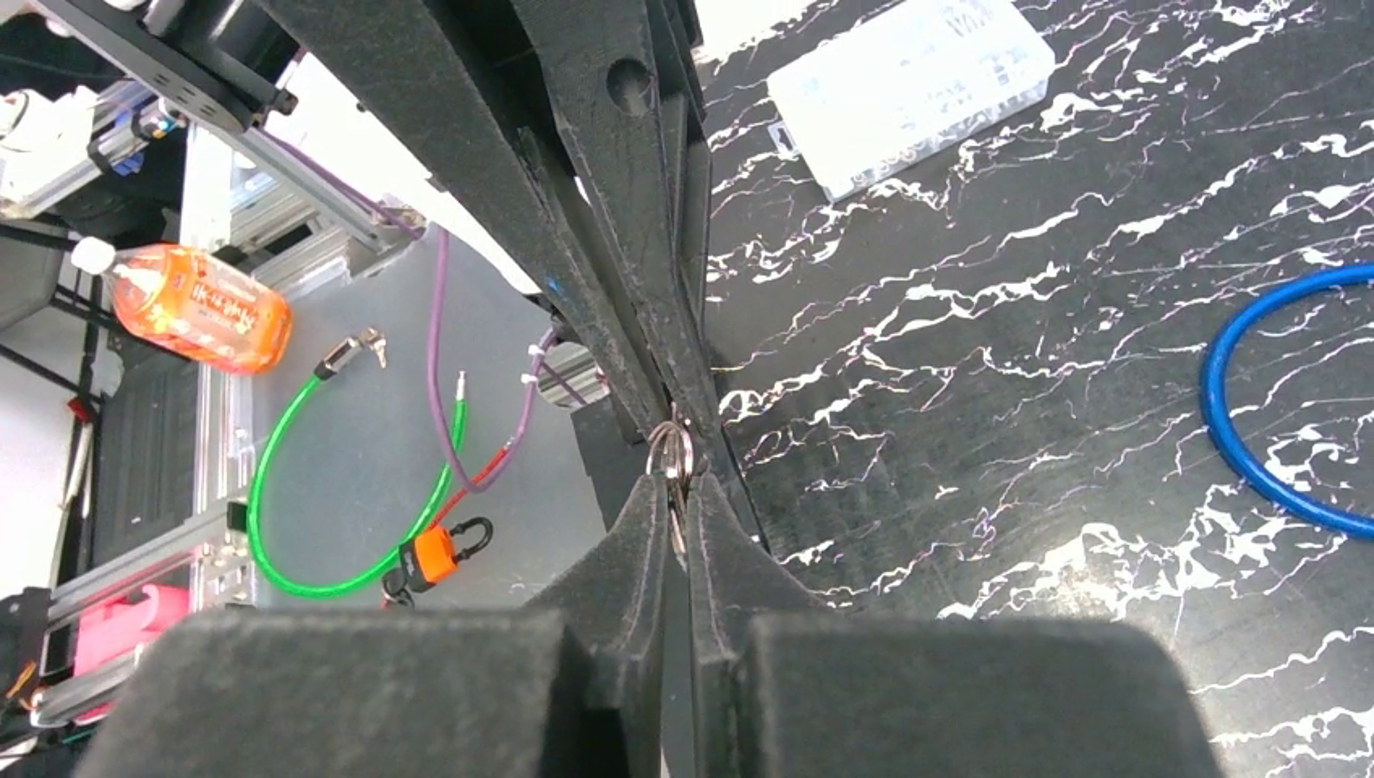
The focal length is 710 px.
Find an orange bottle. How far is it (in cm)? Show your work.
Position in the image: (193, 307)
Edge pixels: (160, 344), (199, 250)
Span in the image = sqrt((199 - 160)^2 + (344 - 250)^2) = 102 px
Physical span: about 10.4 cm
Distance from the camera = focal length * physical span / span in the image = 710 * 10.4 / 102 = 72.4 cm
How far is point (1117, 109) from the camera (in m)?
0.548
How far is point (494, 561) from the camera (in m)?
0.605
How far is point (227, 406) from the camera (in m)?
0.813
